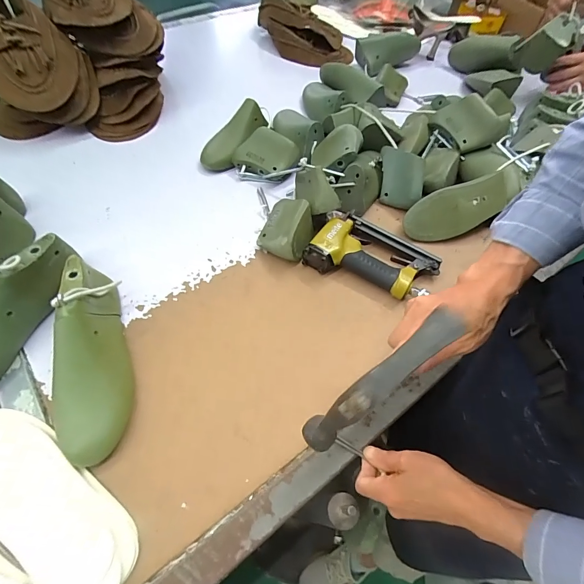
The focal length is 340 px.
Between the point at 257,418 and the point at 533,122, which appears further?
the point at 533,122

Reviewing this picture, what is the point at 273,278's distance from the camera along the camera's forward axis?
1.812ft

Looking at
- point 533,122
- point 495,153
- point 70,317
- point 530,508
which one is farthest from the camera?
point 533,122

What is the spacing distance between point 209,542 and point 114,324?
0.291m

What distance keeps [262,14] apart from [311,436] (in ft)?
3.759

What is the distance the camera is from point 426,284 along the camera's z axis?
1.840ft

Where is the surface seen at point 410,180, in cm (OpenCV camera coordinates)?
(21.4, -20.1, 61.1)

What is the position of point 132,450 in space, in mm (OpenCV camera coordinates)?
(-186, 184, 395)

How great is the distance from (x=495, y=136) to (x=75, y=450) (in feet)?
2.763

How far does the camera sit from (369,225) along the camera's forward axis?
0.585 meters

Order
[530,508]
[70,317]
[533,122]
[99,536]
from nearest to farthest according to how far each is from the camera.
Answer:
1. [530,508]
2. [99,536]
3. [70,317]
4. [533,122]

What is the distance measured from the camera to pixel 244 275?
0.550 m

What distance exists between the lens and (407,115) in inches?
29.40

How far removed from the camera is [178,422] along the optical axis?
1.376 feet

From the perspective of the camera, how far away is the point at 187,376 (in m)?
0.452

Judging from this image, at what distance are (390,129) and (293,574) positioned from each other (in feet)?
3.740

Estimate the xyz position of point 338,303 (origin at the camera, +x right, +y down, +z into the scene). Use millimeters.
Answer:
(73, 18, 526)

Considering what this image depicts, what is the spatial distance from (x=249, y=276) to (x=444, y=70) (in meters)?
0.884

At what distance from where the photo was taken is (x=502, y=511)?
0.312 metres

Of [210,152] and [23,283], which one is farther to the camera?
[210,152]

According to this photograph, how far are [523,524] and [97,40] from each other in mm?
970

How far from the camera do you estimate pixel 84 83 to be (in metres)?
0.655

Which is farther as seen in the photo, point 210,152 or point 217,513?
point 210,152
